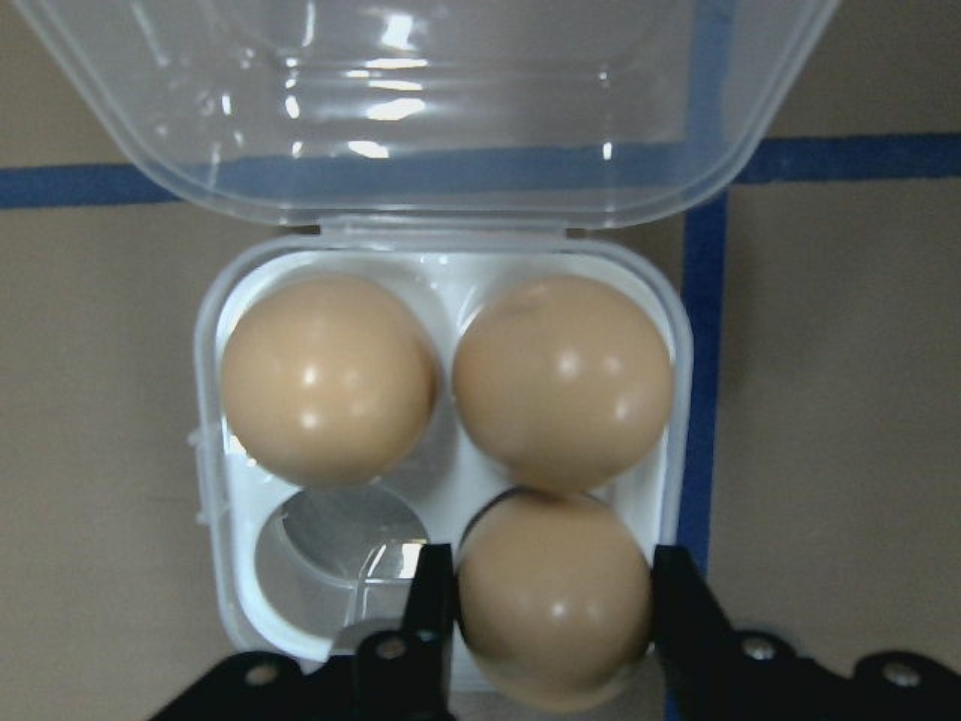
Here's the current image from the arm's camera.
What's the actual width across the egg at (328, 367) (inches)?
About 1.6 in.
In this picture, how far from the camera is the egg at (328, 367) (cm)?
About 12.1 cm.
